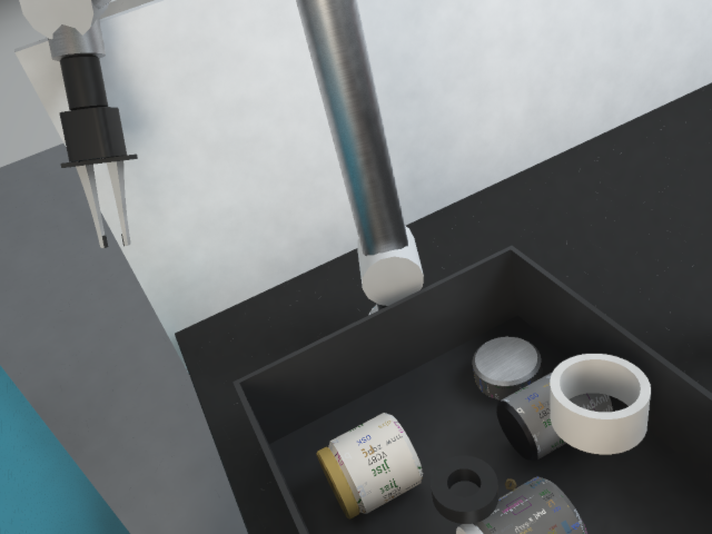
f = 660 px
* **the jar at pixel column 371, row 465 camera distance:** 70 cm
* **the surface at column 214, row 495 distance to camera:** 186 cm
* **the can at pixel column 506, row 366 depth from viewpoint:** 82 cm
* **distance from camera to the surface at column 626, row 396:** 69 cm
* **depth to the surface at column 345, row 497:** 70 cm
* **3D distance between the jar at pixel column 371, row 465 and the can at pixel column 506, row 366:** 23 cm
